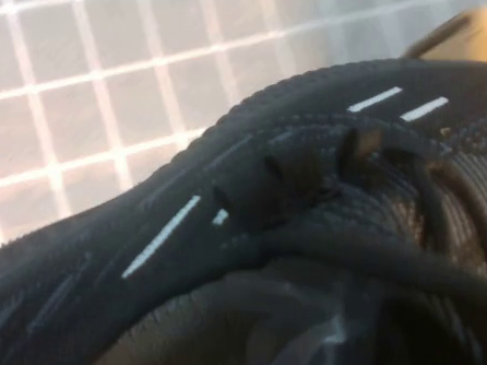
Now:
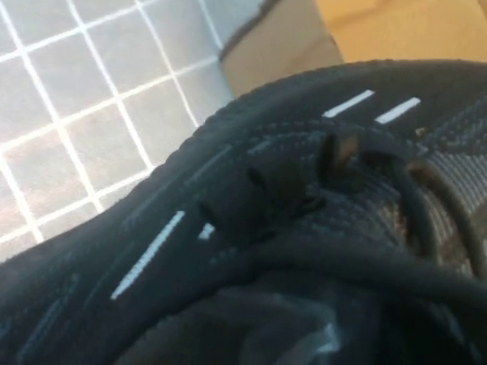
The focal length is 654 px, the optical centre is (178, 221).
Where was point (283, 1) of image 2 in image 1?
[434, 55]
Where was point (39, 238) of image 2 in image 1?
hidden
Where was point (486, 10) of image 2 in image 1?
out of view
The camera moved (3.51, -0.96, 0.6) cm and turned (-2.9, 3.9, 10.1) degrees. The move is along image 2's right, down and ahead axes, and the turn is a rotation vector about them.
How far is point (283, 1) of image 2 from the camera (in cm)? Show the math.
In image 1: (434, 55)
Lens distortion: small
With the camera's turn undone = (434, 55) rotated by (2.9, -3.9, -10.1) degrees = (352, -15)
Shift in x = 352 - 283 = 69 px
Pixels from centre = 352 - 178 = 174 px
Depth = (focal length * move right - pixels from centre * move ahead) / shift = (654 * 3.51 - 174 * 0.6) / 69 = (2295.54 - 104.4) / 69 = 2191.14 / 69 = 31.8 cm
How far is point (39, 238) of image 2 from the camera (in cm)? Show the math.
In image 1: hidden, so can't triangulate
Depth by eye: about 38.2 cm
